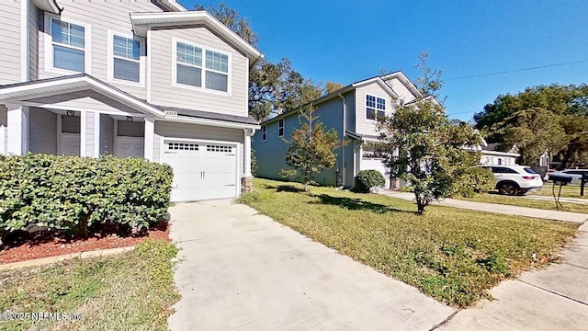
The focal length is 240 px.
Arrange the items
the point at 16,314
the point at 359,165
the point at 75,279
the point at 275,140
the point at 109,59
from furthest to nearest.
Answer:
1. the point at 275,140
2. the point at 359,165
3. the point at 109,59
4. the point at 75,279
5. the point at 16,314

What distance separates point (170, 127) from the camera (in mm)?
8406

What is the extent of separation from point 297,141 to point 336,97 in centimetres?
538

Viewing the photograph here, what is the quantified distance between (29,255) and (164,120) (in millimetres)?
5276

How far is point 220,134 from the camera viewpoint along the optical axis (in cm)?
942

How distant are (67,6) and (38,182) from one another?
721 centimetres

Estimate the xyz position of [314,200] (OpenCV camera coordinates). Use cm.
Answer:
(85, 145, 966)

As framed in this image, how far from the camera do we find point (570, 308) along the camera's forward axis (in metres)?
2.74

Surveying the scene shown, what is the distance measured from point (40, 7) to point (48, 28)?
1.78ft

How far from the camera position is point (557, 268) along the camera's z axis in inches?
154

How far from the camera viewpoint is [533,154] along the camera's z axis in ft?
82.2

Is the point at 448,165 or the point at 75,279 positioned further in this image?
the point at 448,165

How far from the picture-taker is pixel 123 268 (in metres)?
3.53

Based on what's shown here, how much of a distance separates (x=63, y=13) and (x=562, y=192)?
26152 millimetres

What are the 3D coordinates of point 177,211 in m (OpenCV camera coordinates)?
(-3.73, 1.46, 7.54)

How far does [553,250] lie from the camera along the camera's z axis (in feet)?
15.4

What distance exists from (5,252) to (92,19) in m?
7.79

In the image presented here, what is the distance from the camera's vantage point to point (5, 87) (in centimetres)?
561

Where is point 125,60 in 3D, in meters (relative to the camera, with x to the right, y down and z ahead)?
(-5.99, -3.74, 8.35)

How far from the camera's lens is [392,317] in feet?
8.41

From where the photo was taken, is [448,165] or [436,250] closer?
[436,250]

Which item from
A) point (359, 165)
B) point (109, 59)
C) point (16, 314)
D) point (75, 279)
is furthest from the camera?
point (359, 165)

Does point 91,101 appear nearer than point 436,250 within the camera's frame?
No
